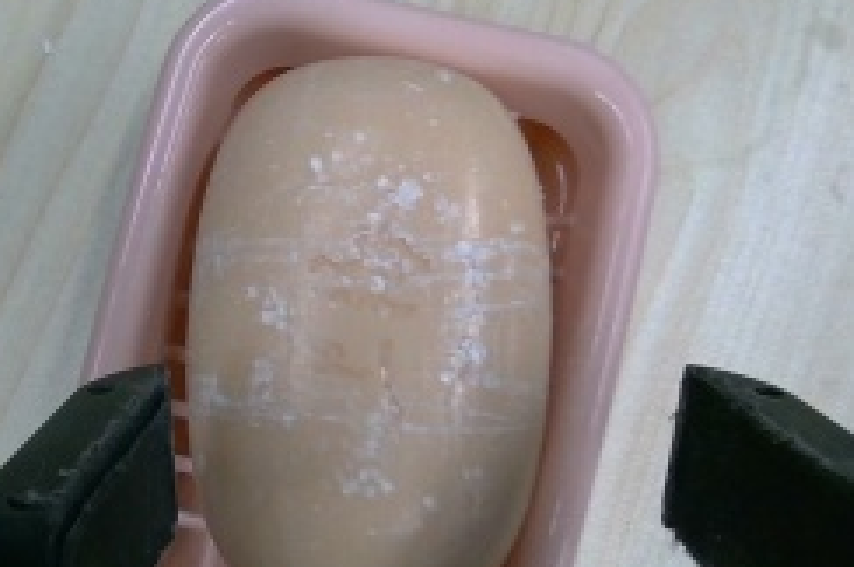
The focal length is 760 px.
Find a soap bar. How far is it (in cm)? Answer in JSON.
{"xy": [369, 323], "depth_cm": 11.0}
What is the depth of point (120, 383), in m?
0.091
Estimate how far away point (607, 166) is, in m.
0.125
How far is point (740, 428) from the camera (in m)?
0.085
